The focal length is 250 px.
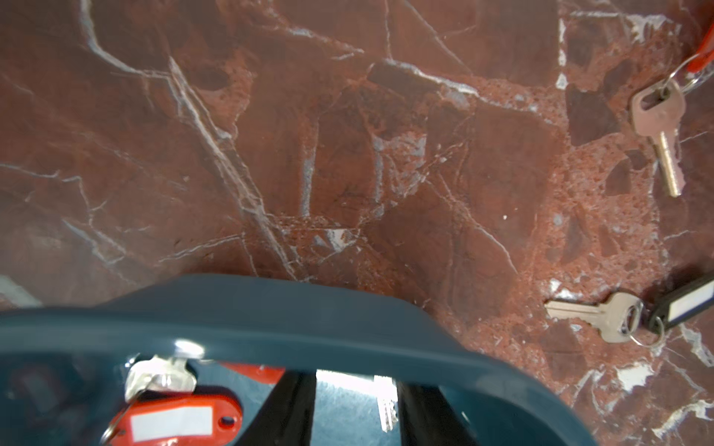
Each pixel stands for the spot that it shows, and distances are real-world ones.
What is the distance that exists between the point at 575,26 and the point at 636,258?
0.357ft

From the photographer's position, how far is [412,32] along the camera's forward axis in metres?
0.10

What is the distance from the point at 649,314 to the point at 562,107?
0.11 metres

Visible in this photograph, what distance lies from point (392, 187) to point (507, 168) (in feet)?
0.18

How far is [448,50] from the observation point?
106 millimetres

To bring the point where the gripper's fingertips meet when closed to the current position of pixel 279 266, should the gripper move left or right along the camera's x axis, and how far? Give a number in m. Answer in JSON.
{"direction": "left", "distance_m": 0.033}

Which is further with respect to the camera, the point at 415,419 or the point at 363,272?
the point at 363,272

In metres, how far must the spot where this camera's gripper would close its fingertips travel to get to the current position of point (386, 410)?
0.04

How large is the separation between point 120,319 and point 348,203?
7.9 cm

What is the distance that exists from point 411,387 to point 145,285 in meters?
0.11

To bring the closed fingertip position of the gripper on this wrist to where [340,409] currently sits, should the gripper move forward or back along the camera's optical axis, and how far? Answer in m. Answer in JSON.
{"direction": "forward", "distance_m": 0.018}

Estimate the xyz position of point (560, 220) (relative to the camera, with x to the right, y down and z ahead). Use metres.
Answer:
(0.098, -0.001, 0.120)

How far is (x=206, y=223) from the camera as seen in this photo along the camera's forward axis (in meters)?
0.10

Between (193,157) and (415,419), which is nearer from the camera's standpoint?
(415,419)

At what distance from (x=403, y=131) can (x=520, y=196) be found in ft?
0.20

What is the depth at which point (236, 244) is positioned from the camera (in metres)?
0.10

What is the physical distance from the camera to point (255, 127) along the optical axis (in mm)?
101

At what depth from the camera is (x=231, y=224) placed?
104mm

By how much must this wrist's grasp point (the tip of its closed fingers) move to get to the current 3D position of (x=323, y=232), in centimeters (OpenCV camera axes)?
(-1.4, -4.6, 1.3)

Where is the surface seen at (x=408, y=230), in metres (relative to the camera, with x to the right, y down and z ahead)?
(0.024, 0.004, 0.112)

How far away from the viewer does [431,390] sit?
0.07 m

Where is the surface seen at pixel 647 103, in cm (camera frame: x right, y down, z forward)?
(13.8, -5.2, 11.8)

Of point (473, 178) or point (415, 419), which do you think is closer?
point (415, 419)

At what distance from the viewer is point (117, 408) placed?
0.324 feet

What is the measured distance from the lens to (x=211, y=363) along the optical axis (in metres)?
0.10
